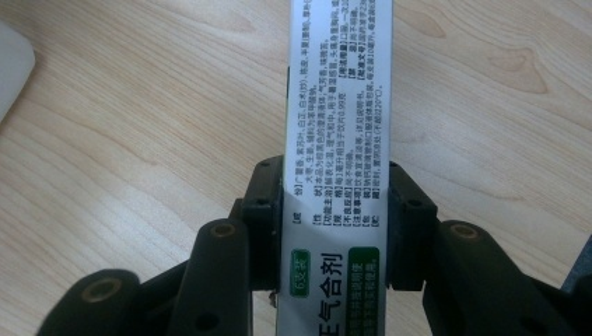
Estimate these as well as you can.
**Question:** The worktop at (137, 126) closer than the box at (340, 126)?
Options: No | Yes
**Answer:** No

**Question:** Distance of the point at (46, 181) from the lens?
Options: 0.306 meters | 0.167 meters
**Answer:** 0.167 meters

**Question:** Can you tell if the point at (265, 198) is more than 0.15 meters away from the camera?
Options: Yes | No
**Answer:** No

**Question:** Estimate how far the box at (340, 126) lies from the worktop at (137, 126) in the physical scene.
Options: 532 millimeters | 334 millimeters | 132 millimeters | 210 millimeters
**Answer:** 132 millimeters

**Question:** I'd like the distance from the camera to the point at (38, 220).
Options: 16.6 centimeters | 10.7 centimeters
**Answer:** 16.6 centimeters

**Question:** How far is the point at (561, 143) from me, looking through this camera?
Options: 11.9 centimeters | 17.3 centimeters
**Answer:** 17.3 centimeters

